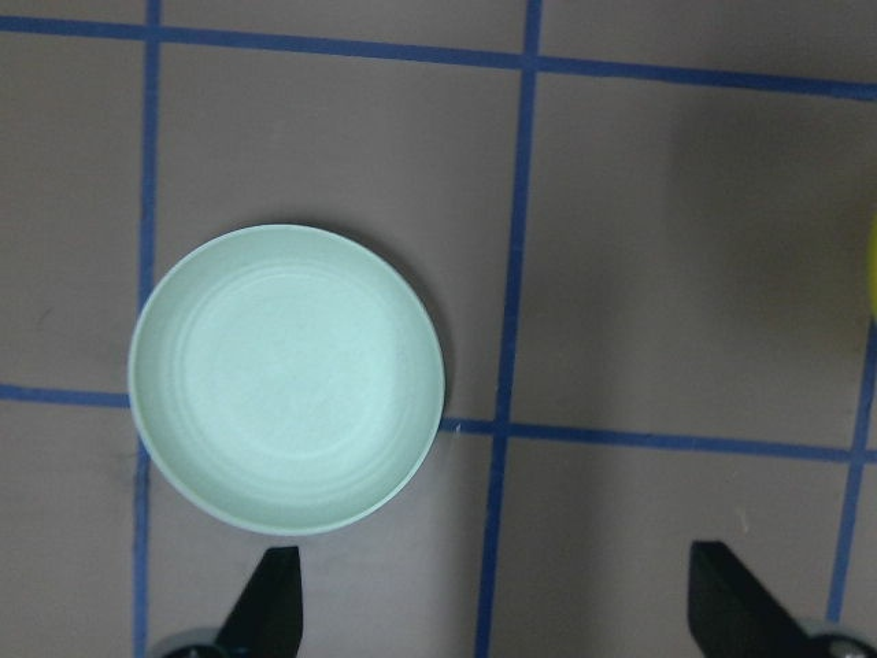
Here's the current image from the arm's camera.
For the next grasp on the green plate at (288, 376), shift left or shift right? left
